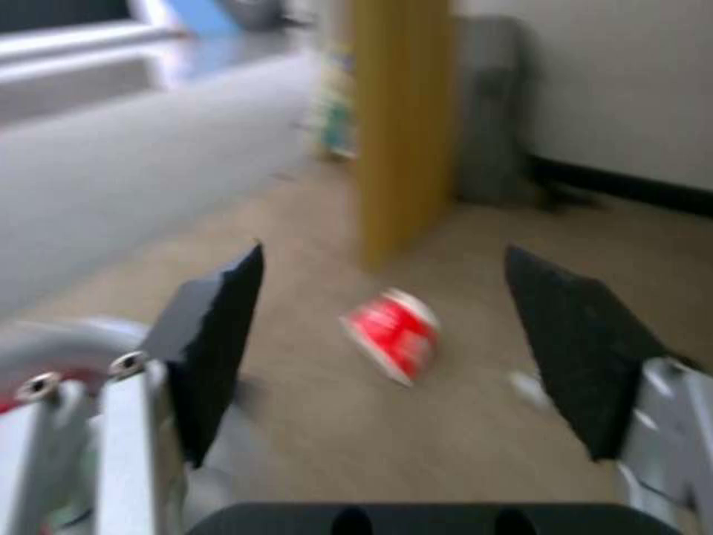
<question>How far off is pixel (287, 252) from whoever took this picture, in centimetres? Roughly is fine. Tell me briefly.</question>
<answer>Seen from the camera, pixel (287, 252) lies at a depth of 94 centimetres.</answer>
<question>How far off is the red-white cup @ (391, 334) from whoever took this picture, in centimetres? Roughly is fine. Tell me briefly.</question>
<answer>The red-white cup @ (391, 334) is at a depth of 63 centimetres.</answer>
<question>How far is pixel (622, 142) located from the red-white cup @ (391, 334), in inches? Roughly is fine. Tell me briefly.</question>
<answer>The actual distance between pixel (622, 142) and the red-white cup @ (391, 334) is close to 31 inches.</answer>
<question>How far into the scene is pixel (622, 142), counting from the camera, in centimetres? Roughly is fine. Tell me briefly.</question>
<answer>Pixel (622, 142) has a depth from the camera of 95 centimetres.</answer>
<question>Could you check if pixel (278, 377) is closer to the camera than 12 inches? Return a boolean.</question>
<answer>false</answer>
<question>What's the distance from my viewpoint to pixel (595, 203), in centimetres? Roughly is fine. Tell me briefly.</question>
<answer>The estimated depth of pixel (595, 203) from the camera is 97 centimetres.</answer>
